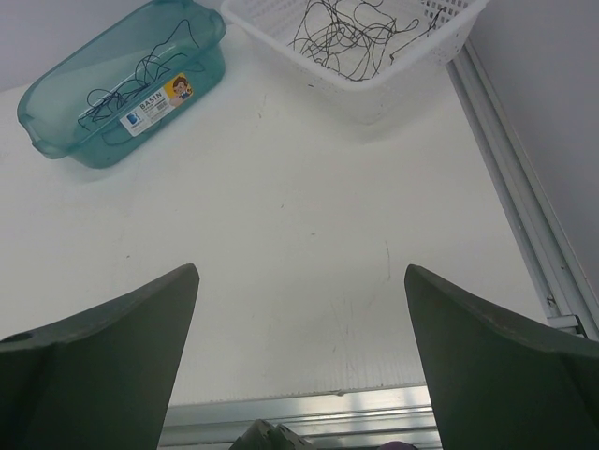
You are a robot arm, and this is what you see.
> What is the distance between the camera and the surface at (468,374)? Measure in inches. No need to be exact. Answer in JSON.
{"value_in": 4}
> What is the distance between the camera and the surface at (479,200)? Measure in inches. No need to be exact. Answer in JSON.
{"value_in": 17}
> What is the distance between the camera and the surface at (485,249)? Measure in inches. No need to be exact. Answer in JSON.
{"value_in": 15}
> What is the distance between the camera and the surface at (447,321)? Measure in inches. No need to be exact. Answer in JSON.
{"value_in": 4}
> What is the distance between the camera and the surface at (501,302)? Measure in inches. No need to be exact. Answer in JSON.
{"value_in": 14}
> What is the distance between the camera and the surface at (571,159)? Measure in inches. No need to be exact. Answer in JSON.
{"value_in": 15}
